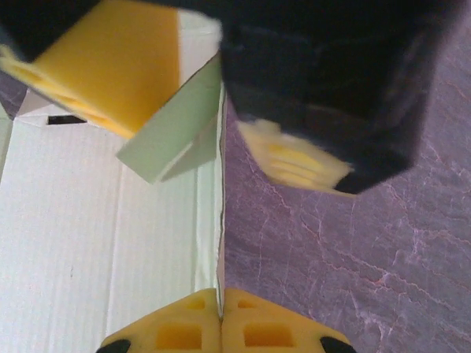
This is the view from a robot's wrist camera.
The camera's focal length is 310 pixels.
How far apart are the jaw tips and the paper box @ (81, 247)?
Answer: 7.0 centimeters
